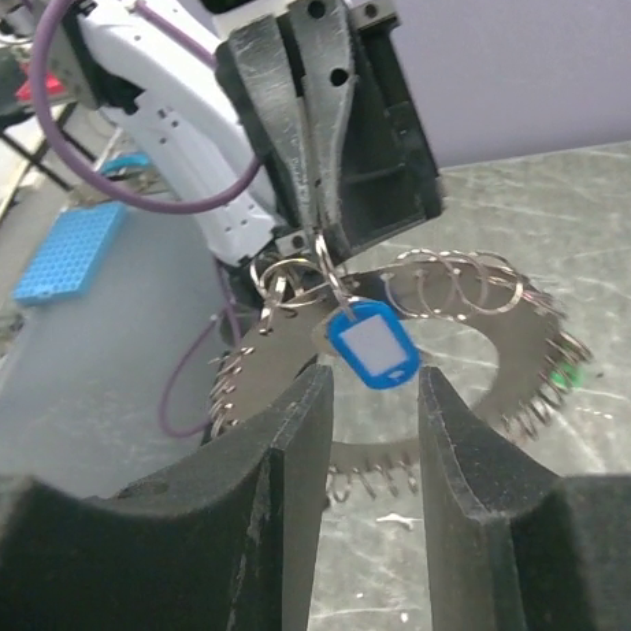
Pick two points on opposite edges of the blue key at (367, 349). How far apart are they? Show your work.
Actual size ≈ 2.1 cm
Edges: (348, 364), (401, 324)
Apparent size = √((401 − 348)² + (364 − 324)²) = 66 px
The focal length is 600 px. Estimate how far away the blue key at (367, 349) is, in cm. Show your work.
Distance = focal length × actual size ÷ apparent size = 600 × 2.1 ÷ 66 = 19.1 cm
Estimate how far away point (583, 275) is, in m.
0.69
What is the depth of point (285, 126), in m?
0.22
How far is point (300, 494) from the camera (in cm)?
9.7
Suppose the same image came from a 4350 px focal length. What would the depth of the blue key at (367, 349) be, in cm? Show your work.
Distance = focal length × actual size ÷ apparent size = 4350 × 2.1 ÷ 66 = 138.4 cm
